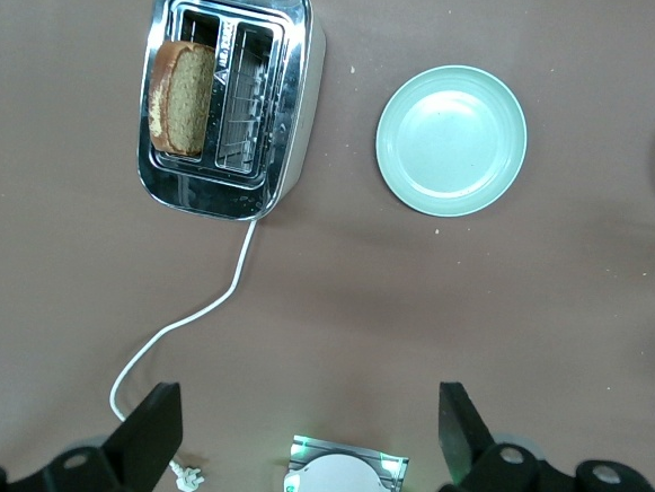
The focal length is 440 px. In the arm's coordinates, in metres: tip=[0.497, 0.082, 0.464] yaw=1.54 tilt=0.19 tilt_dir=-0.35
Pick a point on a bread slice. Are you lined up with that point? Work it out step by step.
Bread slice: at (182, 75)
Going straight down, the gripper lands at: (351, 181)
Error right in the picture ≈ -0.145 m
Error up in the picture ≈ 0.135 m
Picture right, in the arm's axes = (cos(yaw), sin(yaw)) = (cos(1.54), sin(1.54)) = (0.031, 1.000)
Picture up, in the arm's axes = (-sin(yaw), cos(yaw)) = (-1.000, 0.031)
Move = error right × picture right + error up × picture up = -0.145 × (0.031, 1.000) + 0.135 × (-1.000, 0.031) = (-0.139, -0.141) m
New position = tip + move = (0.497, 0.082) + (-0.139, -0.141) = (0.358, -0.059) m
Length of the move = √((-0.139)² + (-0.141)²) = 0.198 m
Lined up (within 0.02 m)? 0.198 ≥ 0.02, so no
